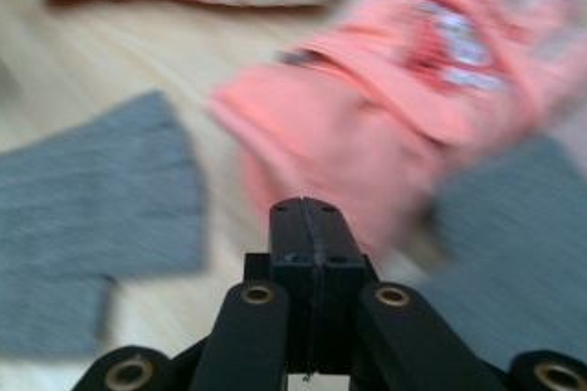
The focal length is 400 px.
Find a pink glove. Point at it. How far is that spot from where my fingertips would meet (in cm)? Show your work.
Where the fingertips would meet: at (293, 223), depth ~ 11.2 cm
Pink glove: at (450, 61), depth ~ 15.4 cm
Ahead = object depth - fingertip depth = 15.4 - 11.2 = 4.2 cm
Right of the fingertips ~ 6.5 cm
Down from the fingertips ~ -6.0 cm
Total distance = sqrt(ahead**2 + right**2 + down**2) = sqrt(4.2**2 + 6.5**2 + (-6.0)**2) = 9.8 cm
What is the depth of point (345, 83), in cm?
13.9
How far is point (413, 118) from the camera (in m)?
0.133
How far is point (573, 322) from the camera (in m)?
0.131
